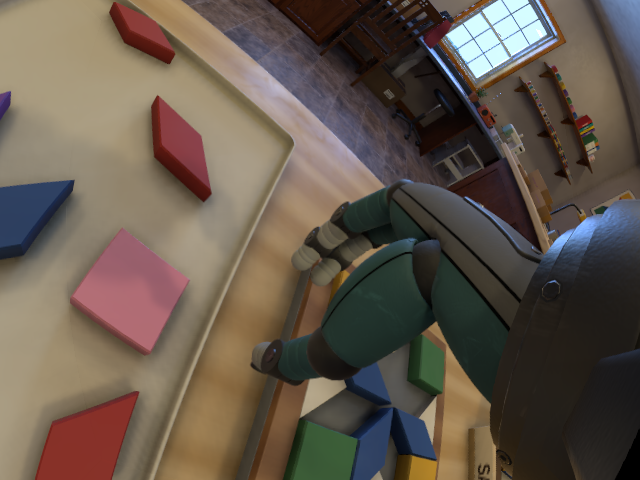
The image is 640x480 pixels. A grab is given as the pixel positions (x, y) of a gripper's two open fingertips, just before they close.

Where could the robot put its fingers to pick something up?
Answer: [[78, 254], [179, 329]]

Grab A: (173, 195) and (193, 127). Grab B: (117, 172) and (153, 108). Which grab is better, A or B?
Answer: A

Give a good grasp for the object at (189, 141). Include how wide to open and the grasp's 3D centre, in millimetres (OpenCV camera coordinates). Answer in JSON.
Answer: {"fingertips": [[135, 133], [210, 165]], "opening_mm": 65, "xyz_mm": [-110, -68, 219]}

